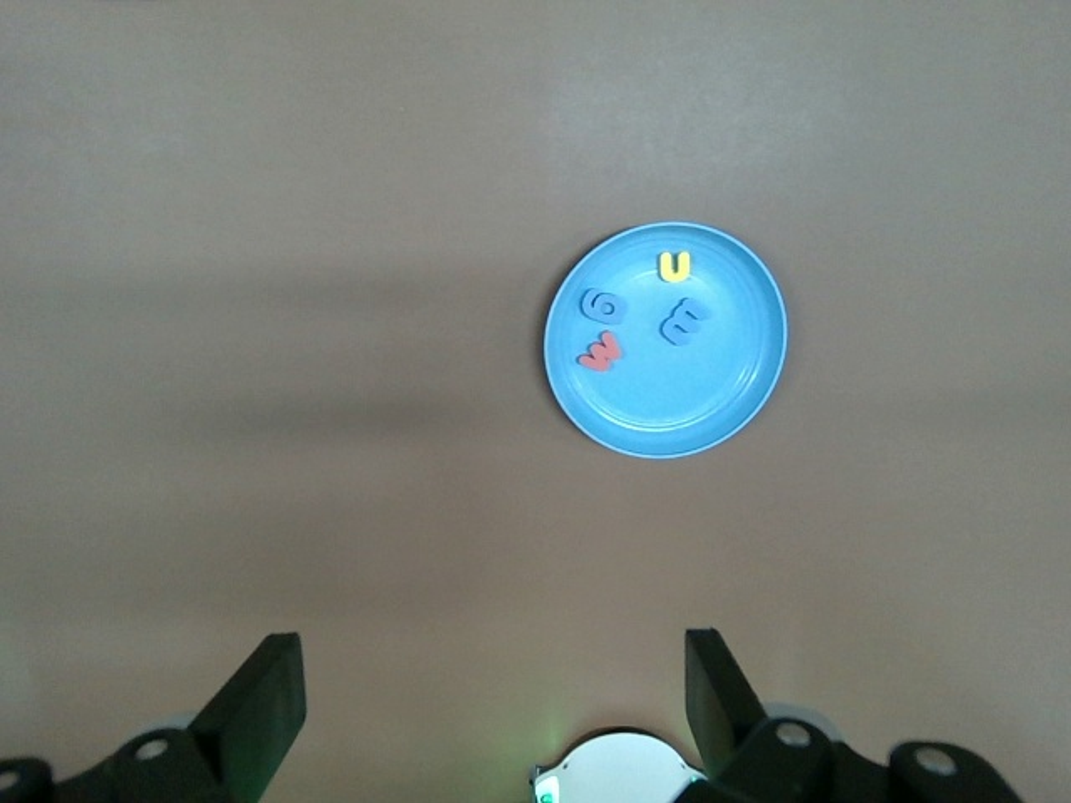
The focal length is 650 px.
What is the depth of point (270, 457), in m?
0.58
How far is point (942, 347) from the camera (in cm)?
55.0
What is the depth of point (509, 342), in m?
0.55
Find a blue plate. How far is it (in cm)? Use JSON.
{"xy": [666, 325], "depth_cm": 53.3}
